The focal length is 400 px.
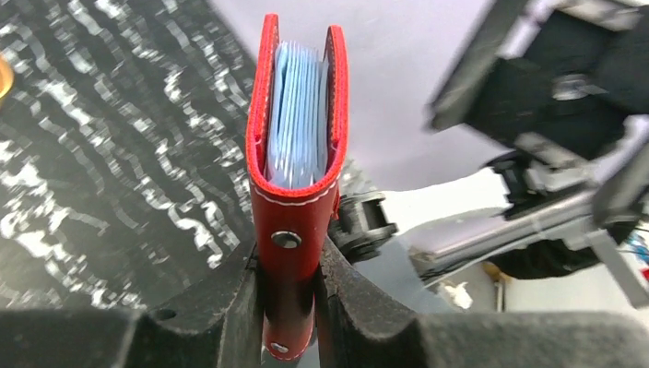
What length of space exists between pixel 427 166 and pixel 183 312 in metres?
0.756

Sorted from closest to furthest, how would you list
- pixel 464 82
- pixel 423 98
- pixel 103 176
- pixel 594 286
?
pixel 464 82 < pixel 103 176 < pixel 423 98 < pixel 594 286

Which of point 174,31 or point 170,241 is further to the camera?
point 174,31

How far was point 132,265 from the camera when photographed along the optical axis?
40.2 cm

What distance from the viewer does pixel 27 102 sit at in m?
0.394

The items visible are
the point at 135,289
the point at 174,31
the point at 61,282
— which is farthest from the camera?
the point at 174,31

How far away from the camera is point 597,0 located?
243 mm

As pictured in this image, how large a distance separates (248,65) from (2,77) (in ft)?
1.430

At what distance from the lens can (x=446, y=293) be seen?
2.949ft

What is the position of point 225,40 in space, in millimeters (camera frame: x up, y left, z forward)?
(263, 182, 721)

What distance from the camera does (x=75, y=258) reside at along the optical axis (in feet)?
1.186

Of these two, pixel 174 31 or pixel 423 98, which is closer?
pixel 174 31

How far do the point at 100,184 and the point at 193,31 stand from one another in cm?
35.6

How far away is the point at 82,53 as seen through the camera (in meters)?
0.473

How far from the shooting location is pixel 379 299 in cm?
8.3

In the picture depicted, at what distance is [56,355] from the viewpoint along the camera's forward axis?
0.096 feet

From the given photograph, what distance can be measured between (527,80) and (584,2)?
0.052 m

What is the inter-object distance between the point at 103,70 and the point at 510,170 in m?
0.573

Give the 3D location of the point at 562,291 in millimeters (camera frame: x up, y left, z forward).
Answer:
(-797, -1753, 3035)

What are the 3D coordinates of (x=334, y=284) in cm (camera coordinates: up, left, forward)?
(-2.4, -0.2, 9.4)

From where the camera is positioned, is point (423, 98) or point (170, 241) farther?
point (423, 98)

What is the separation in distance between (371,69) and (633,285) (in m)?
0.617

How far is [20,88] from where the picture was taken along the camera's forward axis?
1.297ft
